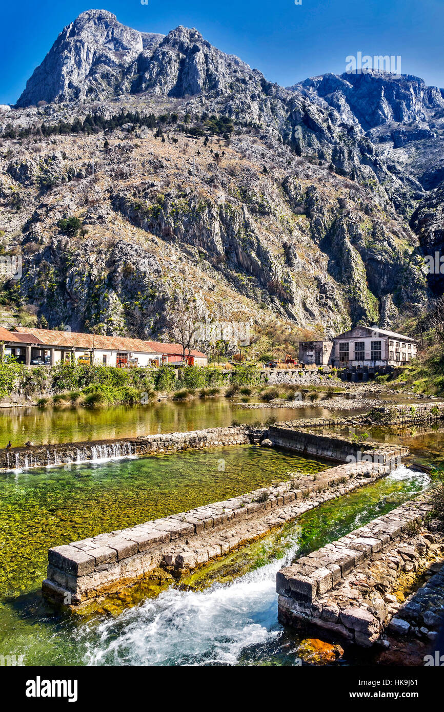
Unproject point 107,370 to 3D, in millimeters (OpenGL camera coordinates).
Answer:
(-11847, -1464, -39188)

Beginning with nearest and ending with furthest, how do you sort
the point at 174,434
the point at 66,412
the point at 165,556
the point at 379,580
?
1. the point at 379,580
2. the point at 165,556
3. the point at 174,434
4. the point at 66,412

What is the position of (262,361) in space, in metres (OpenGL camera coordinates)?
(8.31, -1.11, -77.94)

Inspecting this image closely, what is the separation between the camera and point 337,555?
665 cm

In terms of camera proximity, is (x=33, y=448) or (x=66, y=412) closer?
(x=33, y=448)

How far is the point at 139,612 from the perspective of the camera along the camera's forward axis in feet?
19.7

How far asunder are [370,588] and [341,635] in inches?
42.1

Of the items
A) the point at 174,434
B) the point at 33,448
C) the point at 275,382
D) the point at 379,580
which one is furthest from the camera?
the point at 275,382

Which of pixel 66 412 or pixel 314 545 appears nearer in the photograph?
pixel 314 545

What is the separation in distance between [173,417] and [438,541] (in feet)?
72.9

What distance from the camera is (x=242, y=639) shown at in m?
5.52

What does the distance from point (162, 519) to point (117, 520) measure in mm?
1719

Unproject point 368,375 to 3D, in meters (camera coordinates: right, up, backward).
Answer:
(28.71, -3.87, -74.00)

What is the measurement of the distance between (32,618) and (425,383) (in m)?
50.1

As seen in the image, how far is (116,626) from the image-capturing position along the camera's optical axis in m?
5.72

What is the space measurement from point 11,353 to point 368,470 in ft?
147

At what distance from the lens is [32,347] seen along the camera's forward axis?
160ft

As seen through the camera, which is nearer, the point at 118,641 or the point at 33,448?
the point at 118,641

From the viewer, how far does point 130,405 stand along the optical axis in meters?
35.3

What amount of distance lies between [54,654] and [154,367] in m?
41.3

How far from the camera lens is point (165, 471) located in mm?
14680

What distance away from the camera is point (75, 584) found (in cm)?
623

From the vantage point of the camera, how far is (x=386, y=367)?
230 feet
